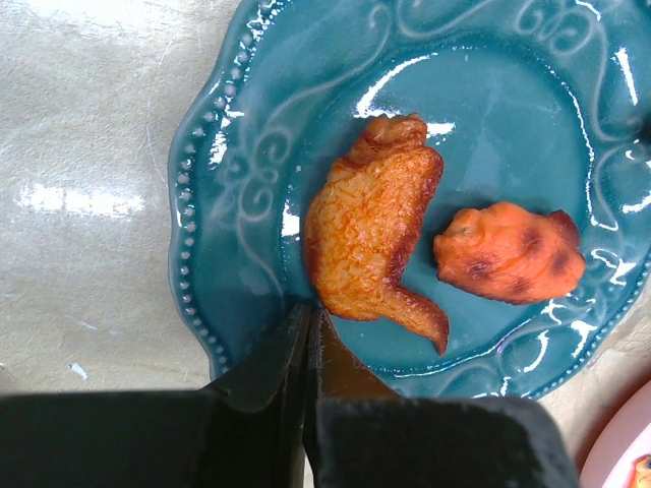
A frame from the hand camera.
Operator: Of right or left, which half of the picture contains the part of the teal plate at (x=530, y=90)?
Robot: Right
Operator: Measuring x from the photo's centre, increasing to the right, is the teal plate at (x=530, y=90)'s horizontal error positive or negative?
Robot: Positive
